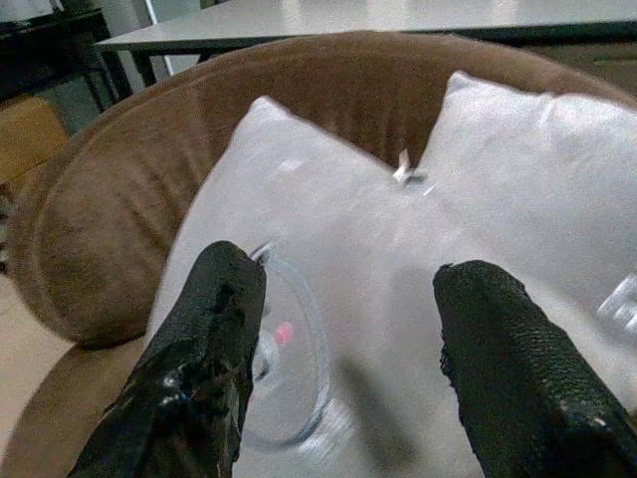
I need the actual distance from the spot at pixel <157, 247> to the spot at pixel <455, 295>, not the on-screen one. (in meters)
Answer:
Roughly 0.626 meters in a straight line.
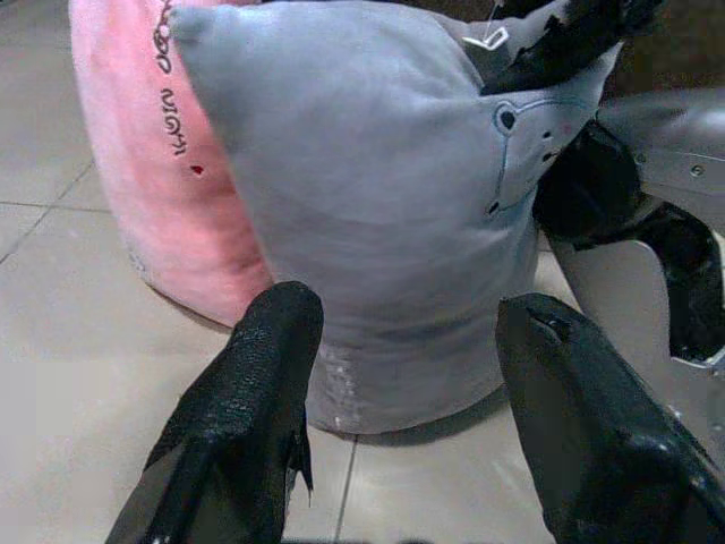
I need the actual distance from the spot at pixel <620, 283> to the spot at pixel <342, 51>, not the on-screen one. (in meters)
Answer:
Roughly 0.274 meters in a straight line.
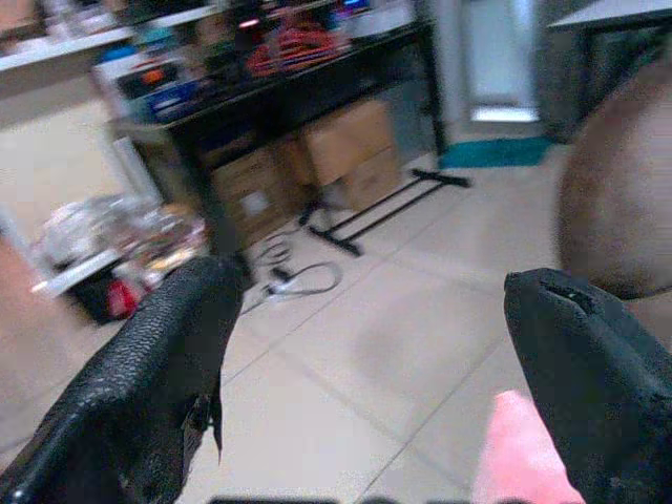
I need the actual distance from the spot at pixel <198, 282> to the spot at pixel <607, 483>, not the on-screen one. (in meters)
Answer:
Roughly 0.073 meters in a straight line.
